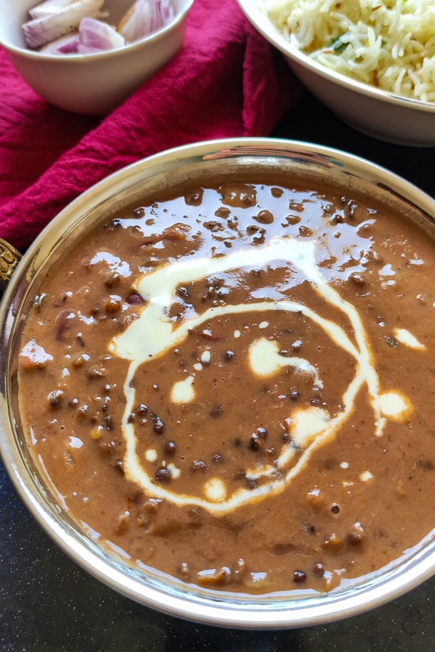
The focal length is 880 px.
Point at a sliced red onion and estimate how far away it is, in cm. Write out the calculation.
Position in the image: (98, 37)
Edge pixels: (79, 33), (124, 42)
Size in the image = sqrt((124 - 79)^2 + (42 - 33)^2) = 46 px
True size: about 2.7 cm
Distance = focal length * true size / size in the image = 880 * 2.7 / 46 = 51.7 cm
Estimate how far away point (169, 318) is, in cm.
45.4
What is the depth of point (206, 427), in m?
0.428
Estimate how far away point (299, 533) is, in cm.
40.8
